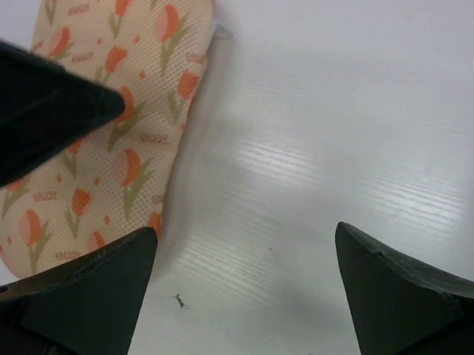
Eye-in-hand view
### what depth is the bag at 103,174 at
about 245 millimetres

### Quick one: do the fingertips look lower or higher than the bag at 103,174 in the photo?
lower

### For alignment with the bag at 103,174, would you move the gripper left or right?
left

